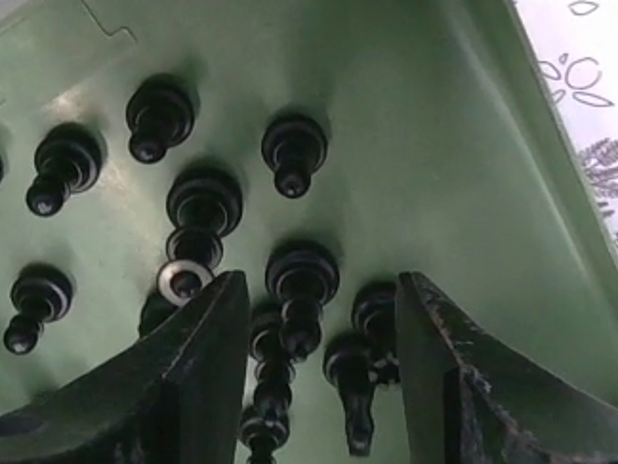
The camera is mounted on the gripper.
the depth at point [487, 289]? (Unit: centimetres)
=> Roughly 20.4 centimetres
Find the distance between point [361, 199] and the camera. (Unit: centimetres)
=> Roughly 18.9 centimetres
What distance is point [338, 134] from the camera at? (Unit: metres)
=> Roughly 0.180 metres
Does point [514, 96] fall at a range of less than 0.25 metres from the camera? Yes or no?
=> Yes
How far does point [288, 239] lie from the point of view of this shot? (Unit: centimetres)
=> Roughly 19.6 centimetres
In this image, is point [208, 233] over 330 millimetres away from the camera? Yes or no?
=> No
